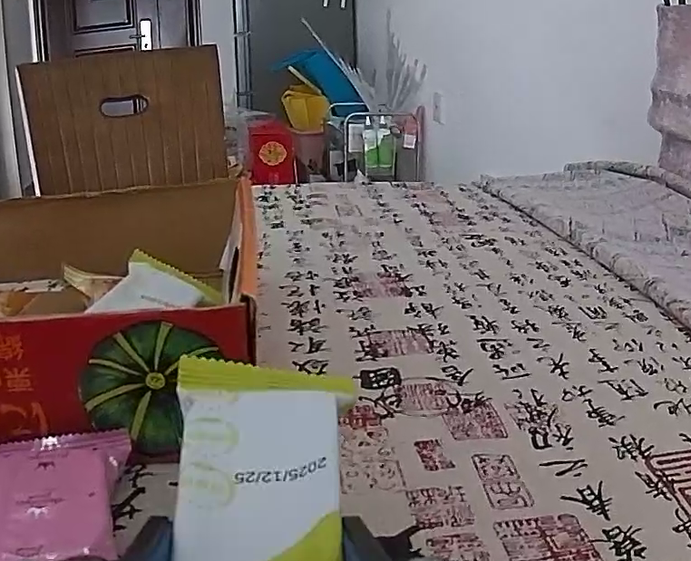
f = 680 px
**Compute the depth of the point at (89, 46) in camera coordinates. In cm, please.**
445.2

**Can you tell how far the point at (226, 40) is from the camera? In cm, please.**
464.5

**Depth reading at the point at (116, 239)? In cm, please.**
45.3

**Checking: how far is the point at (274, 451) from the point at (89, 46)? In cm, please.**
500.5

**i need the depth for the point at (554, 488)
In cm, please.**
25.7

